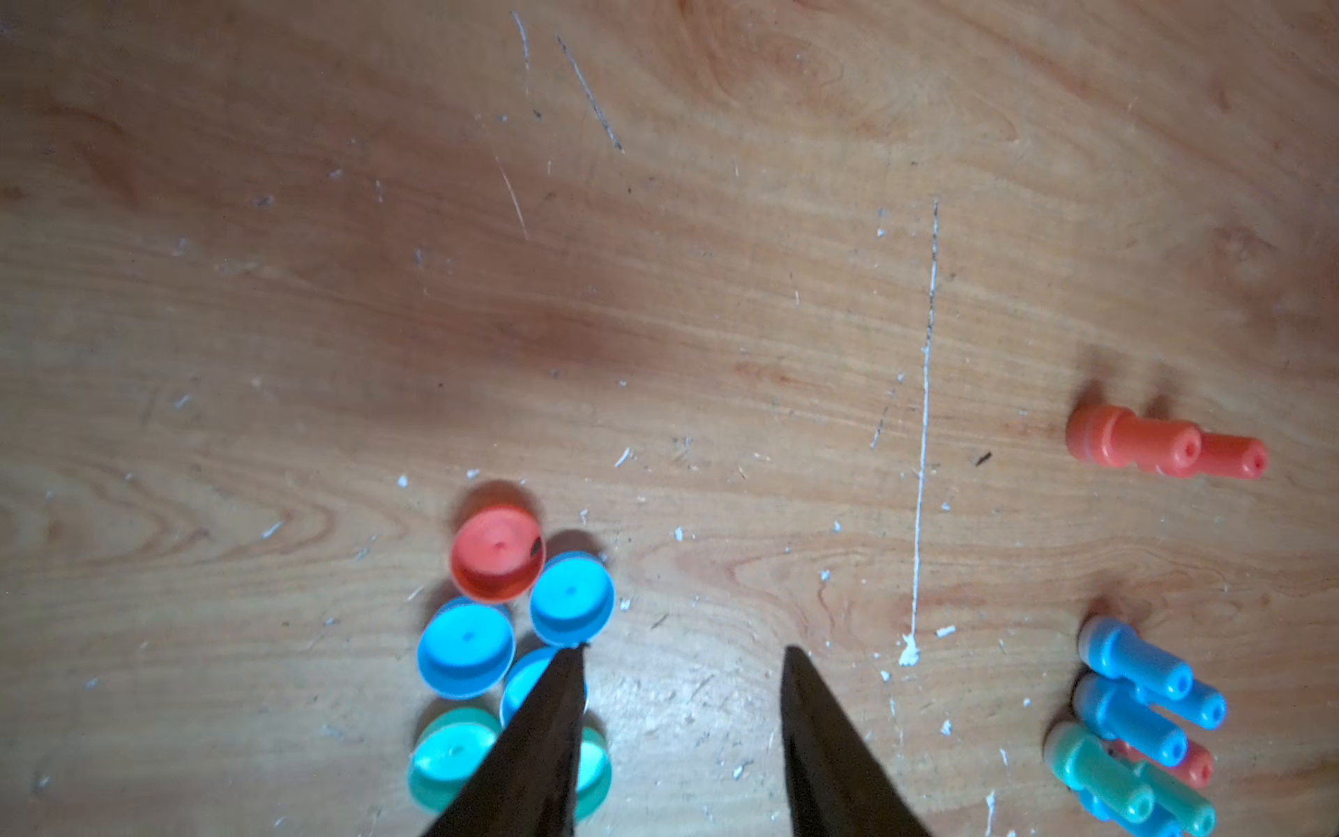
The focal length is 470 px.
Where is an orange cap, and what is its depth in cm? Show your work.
Pixel: (495, 565)
Edge pixels: (496, 506), (496, 603)
Apparent size = 603 - 506 = 97 px
Physical size ≈ 2.8 cm
Distance from the camera = focal length · physical size / apparent size = 470 · 2.8 / 97 = 13.6 cm
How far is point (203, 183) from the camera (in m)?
0.12
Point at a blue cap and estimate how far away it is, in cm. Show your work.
Pixel: (574, 591)
Edge pixels: (539, 578), (605, 625)
Apparent size = √((605 - 539)² + (625 - 578)²) = 81 px
Physical size ≈ 2.6 cm
Distance from the camera = focal length · physical size / apparent size = 470 · 2.6 / 81 = 15.1 cm
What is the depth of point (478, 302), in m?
0.14
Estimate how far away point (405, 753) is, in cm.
14.1
